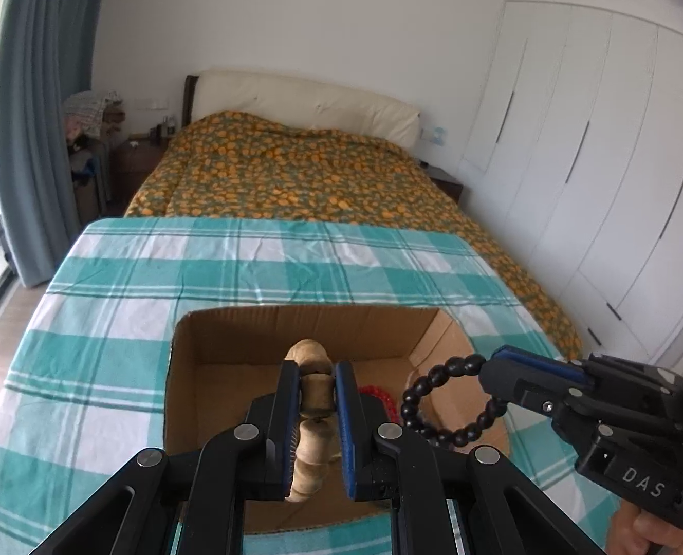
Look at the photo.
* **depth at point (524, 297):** 1.178 metres
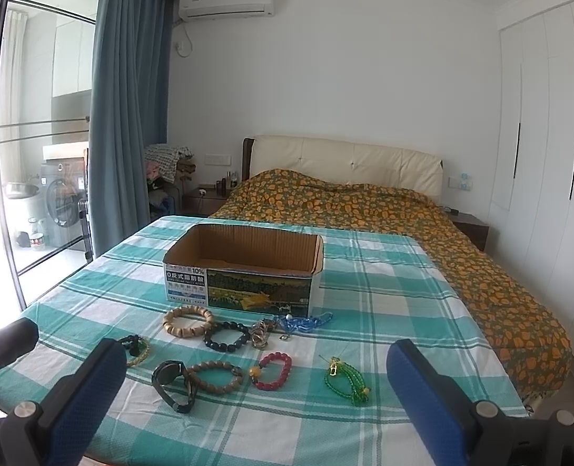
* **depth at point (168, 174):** 2.507 metres
